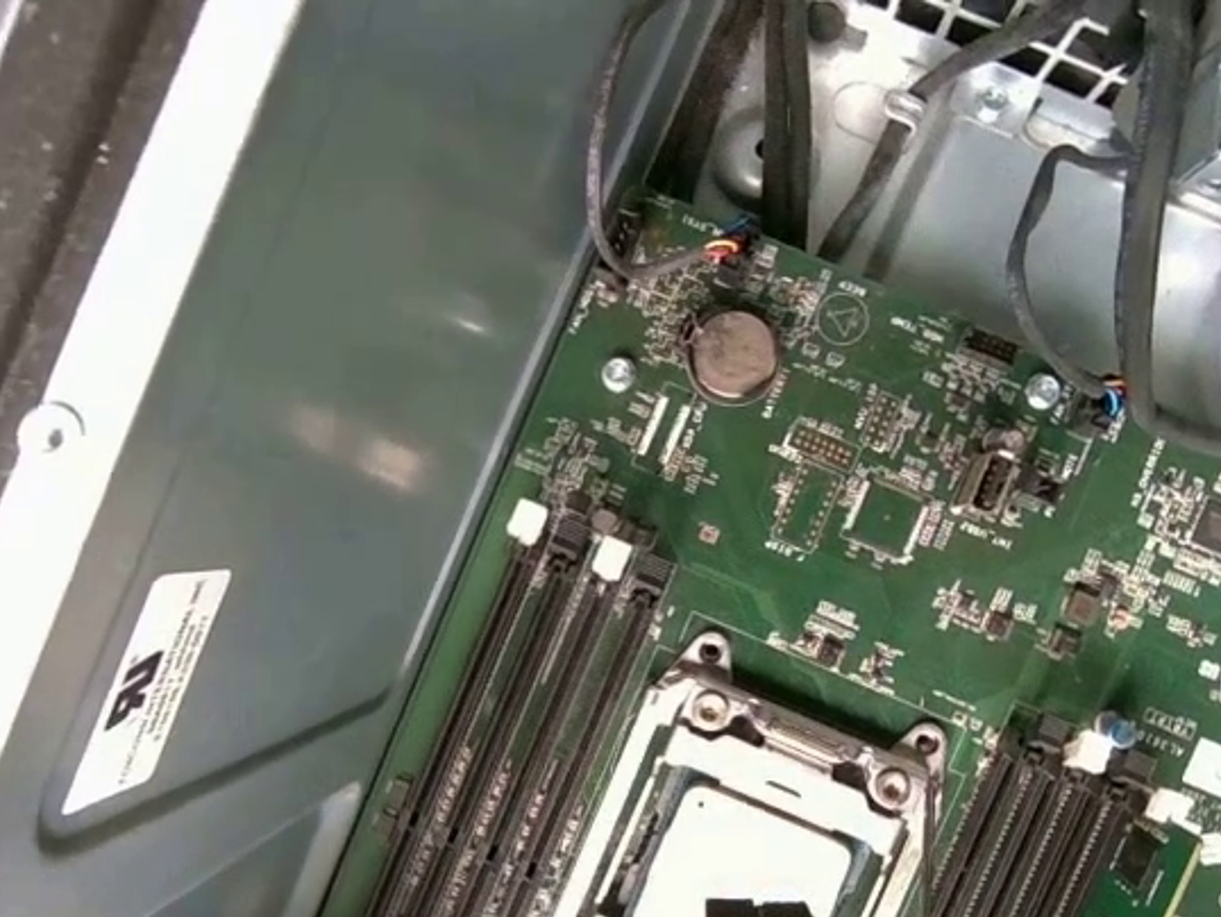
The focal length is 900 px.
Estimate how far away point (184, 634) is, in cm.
11.1
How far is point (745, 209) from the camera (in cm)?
23.0
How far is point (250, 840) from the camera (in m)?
0.162
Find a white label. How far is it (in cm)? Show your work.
Pixel: (160, 659)
Edges: (104, 800), (194, 572)
Span in the image = √((194 − 104)² + (800 − 572)²) = 245 px
Real span ≈ 3.0 cm
Distance = focal length × real span ÷ span in the image = 900 × 3.0 ÷ 245 = 11.0 cm
